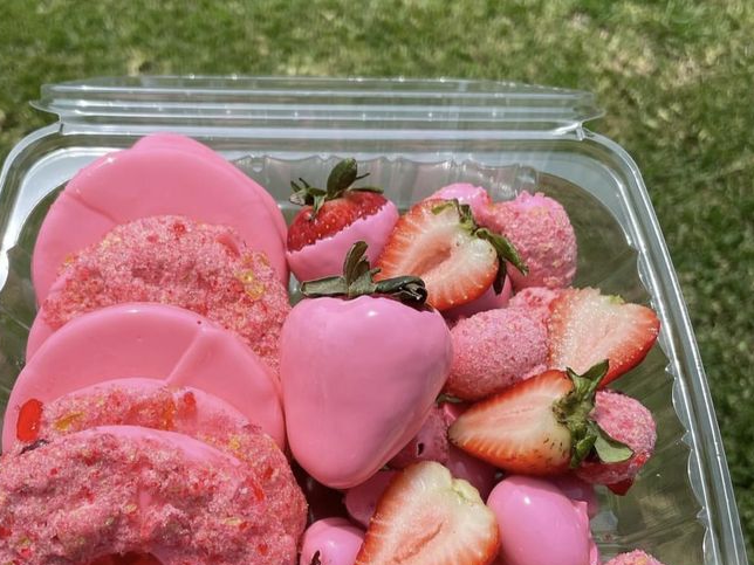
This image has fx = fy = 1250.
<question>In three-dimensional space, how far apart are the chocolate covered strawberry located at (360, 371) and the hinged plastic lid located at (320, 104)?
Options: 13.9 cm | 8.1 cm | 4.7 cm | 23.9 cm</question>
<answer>13.9 cm</answer>
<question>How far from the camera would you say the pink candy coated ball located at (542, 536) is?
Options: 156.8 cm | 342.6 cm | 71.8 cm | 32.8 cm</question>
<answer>32.8 cm</answer>
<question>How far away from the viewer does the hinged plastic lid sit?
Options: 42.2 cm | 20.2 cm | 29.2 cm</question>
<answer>42.2 cm</answer>
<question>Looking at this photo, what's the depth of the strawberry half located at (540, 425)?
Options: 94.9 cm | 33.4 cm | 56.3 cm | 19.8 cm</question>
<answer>33.4 cm</answer>
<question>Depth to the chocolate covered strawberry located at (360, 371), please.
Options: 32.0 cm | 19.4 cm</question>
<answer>32.0 cm</answer>
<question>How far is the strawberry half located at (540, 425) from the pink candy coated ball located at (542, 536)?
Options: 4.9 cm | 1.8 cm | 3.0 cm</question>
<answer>3.0 cm</answer>
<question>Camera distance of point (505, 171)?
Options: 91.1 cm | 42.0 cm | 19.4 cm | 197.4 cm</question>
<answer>42.0 cm</answer>
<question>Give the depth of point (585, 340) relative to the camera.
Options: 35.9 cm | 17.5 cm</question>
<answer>35.9 cm</answer>
